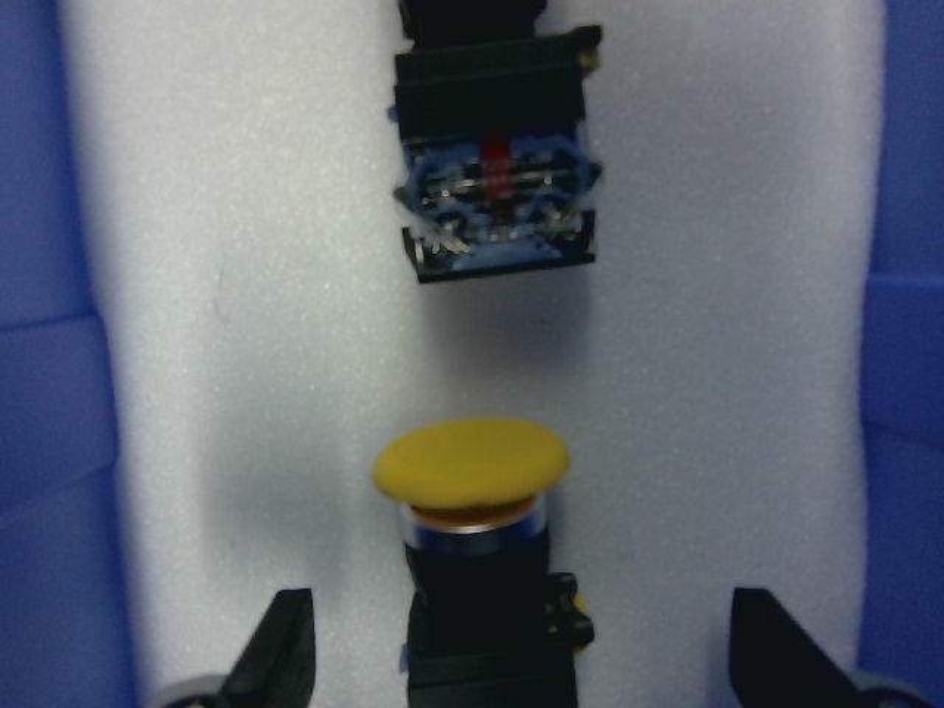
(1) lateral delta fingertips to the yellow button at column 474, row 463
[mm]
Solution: From here, 13 mm left.
